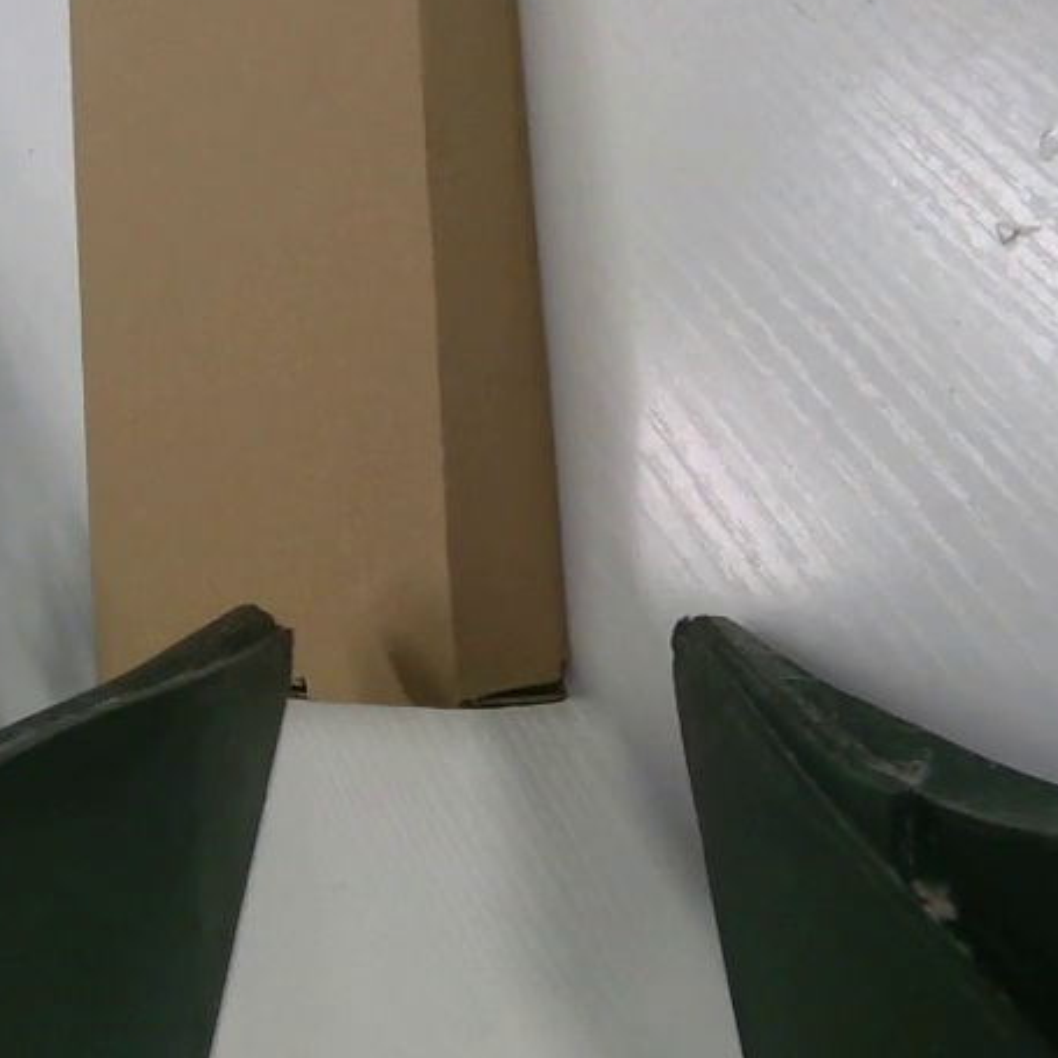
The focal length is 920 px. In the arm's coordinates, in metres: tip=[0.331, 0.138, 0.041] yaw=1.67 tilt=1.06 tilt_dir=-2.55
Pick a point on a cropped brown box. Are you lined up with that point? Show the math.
Cropped brown box: at (317, 345)
Spot straight below the gripper: (589, 614)
Error right in the image: about -0.042 m
Error up in the image: about 0.051 m
Image right, in the arm's axes = (cos(yaw), sin(yaw)) = (cos(1.67), sin(1.67)) = (-0.099, 0.995)
Image up, in the arm's axes = (-sin(yaw), cos(yaw)) = (-0.995, -0.099)
Move = error right * image right + error up * image up = -0.042 * (-0.099, 0.995) + 0.051 * (-0.995, -0.099) = (-0.047, -0.047) m
Goal = tip + move = (0.331, 0.138) + (-0.047, -0.047) = (0.284, 0.091) m
Length of the move = sqrt((-0.047)^2 + (-0.047)^2) = 0.066 m
Lined up (within 0.02 m)? 0.066 >= 0.02, so no
